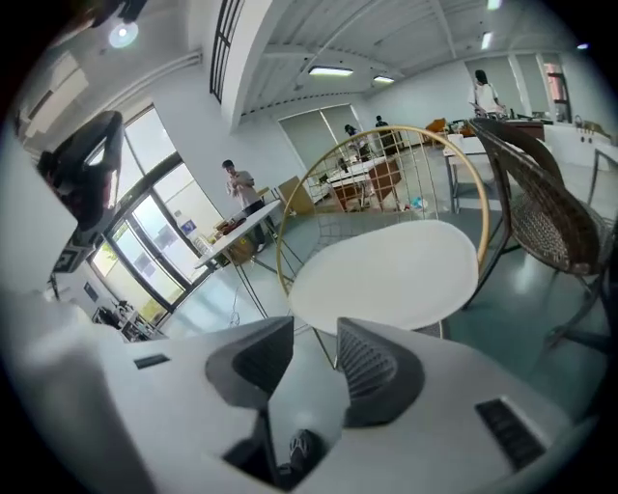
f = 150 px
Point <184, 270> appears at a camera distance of 273cm.
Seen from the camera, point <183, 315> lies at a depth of 215cm.
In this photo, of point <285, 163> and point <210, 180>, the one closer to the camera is point <210, 180>.
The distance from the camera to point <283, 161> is 327cm.
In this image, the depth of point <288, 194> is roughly 341cm.
